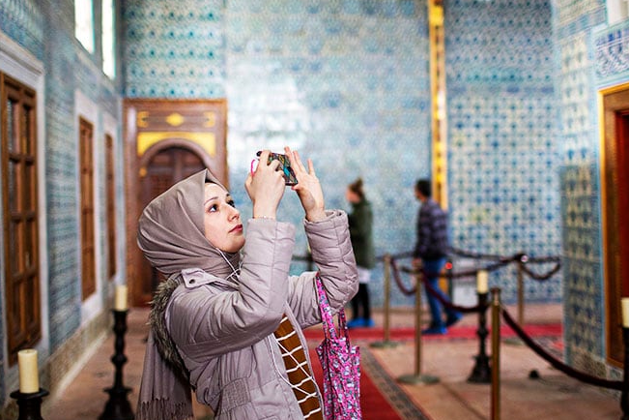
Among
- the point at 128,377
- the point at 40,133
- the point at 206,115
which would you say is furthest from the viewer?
the point at 206,115

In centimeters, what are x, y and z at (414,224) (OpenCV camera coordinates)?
(132, 19, 1040)

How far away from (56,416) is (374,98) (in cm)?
631

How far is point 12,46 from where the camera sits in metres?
4.45

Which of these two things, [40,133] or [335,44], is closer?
[40,133]

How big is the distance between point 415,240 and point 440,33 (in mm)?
2752

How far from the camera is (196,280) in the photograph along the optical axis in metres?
2.03

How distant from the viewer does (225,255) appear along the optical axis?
7.00 ft

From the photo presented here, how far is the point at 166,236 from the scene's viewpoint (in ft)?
6.82

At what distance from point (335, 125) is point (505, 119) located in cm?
230

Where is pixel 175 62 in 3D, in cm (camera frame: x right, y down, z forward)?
(-180, -190, 1010)

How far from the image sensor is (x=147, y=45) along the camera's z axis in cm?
1004

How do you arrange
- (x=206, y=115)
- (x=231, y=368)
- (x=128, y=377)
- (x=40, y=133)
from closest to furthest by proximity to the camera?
1. (x=231, y=368)
2. (x=40, y=133)
3. (x=128, y=377)
4. (x=206, y=115)

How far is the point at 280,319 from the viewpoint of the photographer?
77.7 inches

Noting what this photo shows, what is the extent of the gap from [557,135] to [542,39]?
4.71 metres

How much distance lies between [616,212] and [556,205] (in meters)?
5.13

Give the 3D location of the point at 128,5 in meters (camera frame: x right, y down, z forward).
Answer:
(-2.38, -2.61, 9.98)

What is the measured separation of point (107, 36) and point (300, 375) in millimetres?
7585

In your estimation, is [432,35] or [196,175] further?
[432,35]

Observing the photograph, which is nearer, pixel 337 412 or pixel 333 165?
pixel 337 412

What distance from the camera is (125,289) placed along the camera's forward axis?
545cm

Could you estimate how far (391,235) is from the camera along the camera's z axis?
10.4m

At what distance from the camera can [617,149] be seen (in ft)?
18.2
